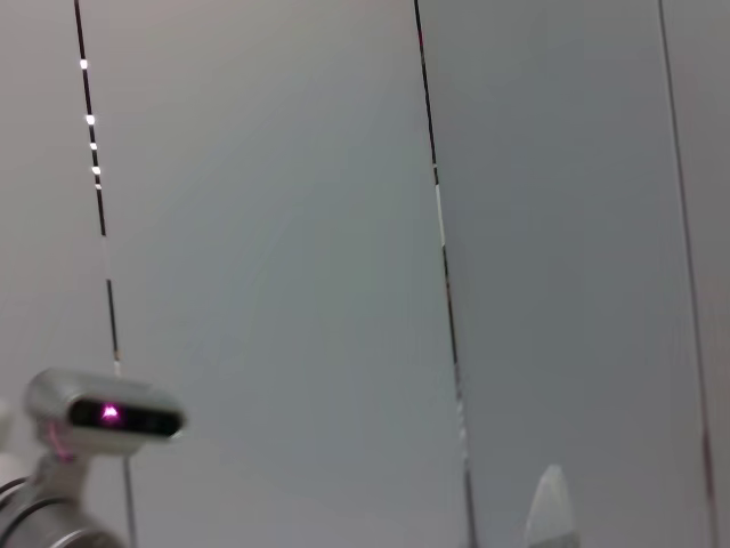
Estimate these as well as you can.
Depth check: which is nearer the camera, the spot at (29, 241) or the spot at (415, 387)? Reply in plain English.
Pretty sure it's the spot at (29, 241).
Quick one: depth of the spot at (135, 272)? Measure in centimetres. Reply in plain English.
Around 75 cm.
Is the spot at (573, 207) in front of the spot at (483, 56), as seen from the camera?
Yes.
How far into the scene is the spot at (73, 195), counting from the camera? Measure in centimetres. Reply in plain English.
Estimated at 72 cm.
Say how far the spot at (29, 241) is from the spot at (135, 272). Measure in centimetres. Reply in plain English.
About 11 cm, straight-line.
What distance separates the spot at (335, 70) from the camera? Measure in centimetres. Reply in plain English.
Approximately 80 cm.
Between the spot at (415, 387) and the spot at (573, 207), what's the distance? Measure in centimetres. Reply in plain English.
About 33 cm apart.
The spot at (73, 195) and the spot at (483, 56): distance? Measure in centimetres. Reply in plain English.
About 45 cm, straight-line.
